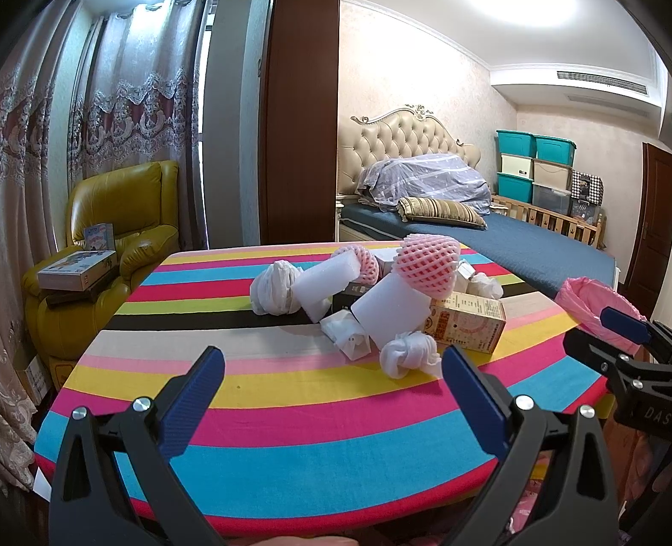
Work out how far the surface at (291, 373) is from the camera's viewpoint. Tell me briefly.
About 255 mm.
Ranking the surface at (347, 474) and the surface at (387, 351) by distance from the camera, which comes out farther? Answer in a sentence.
My answer is the surface at (387, 351).
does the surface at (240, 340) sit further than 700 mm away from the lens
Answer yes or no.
no
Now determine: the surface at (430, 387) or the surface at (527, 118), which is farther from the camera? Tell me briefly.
The surface at (527, 118), by depth.
